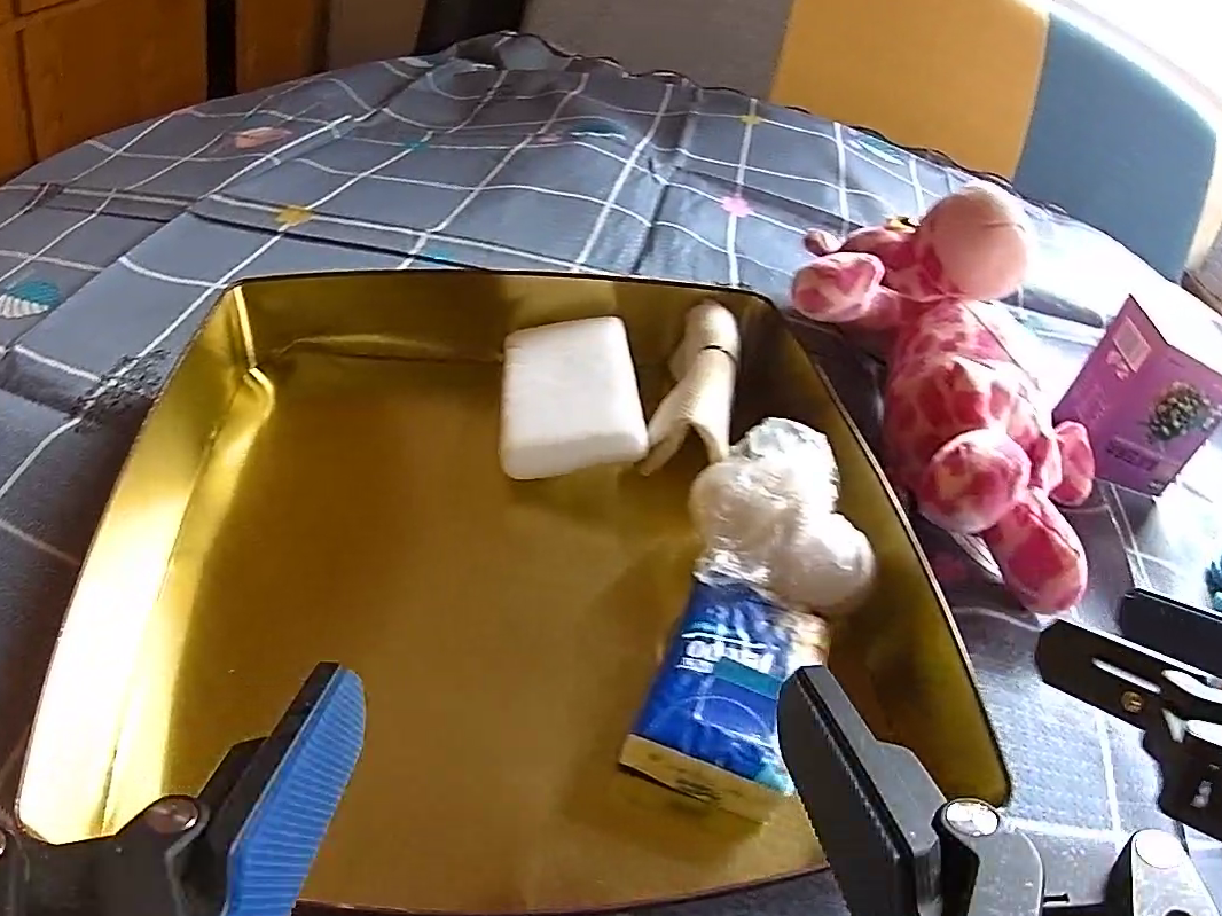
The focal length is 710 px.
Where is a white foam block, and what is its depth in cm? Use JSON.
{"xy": [571, 410], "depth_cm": 28.9}
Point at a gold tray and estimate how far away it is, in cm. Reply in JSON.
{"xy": [316, 498], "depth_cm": 28.1}
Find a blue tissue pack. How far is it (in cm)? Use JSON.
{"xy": [704, 736], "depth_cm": 19.6}
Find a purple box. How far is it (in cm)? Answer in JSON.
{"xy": [1144, 400], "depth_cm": 33.3}
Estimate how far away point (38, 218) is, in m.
0.451
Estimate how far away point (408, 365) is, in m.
0.349
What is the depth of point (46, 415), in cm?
29.2
